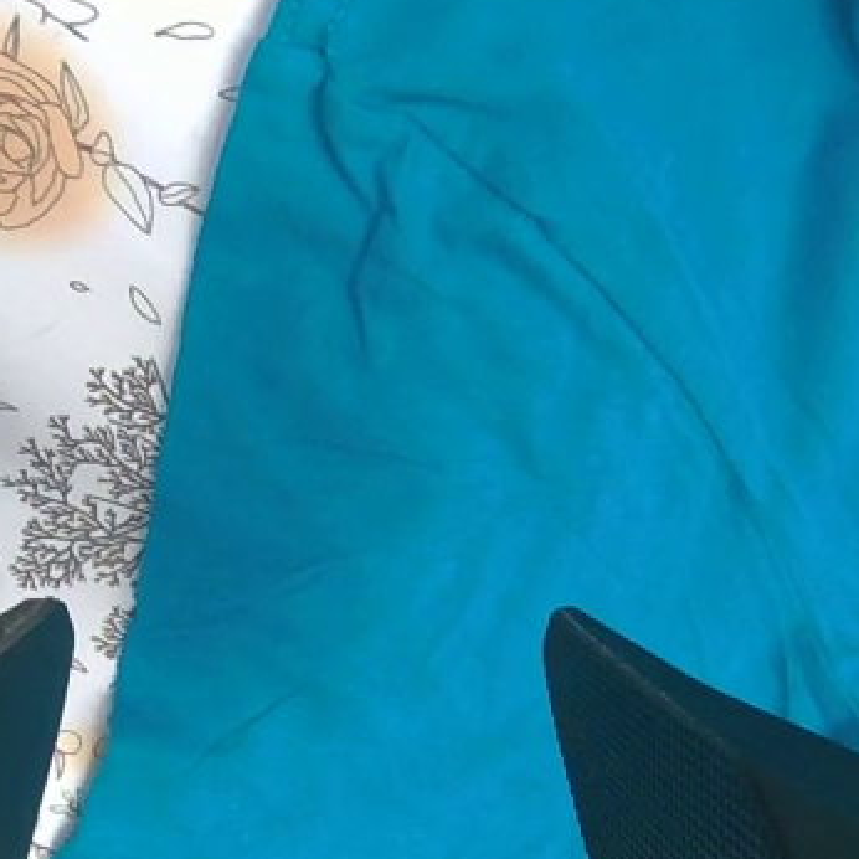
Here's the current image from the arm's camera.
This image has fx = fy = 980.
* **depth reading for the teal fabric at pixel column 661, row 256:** 6.8 in
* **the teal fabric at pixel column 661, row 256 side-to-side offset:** 2.5 in to the right
